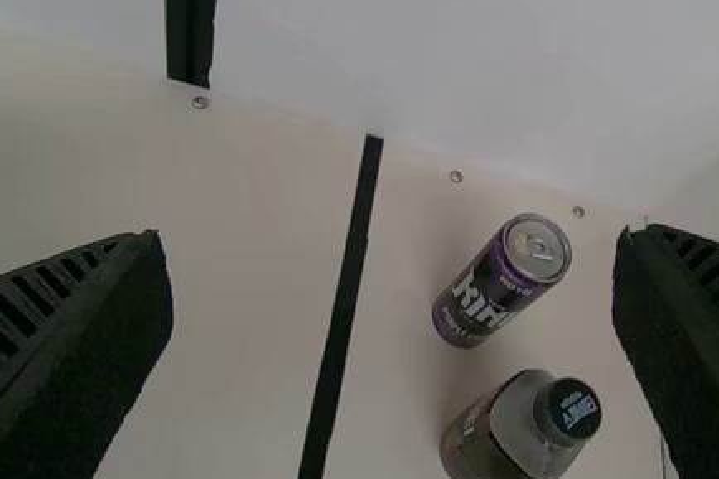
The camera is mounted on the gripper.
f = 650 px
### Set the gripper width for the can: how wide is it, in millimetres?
51

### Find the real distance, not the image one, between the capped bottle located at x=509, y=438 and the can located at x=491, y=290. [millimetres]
108

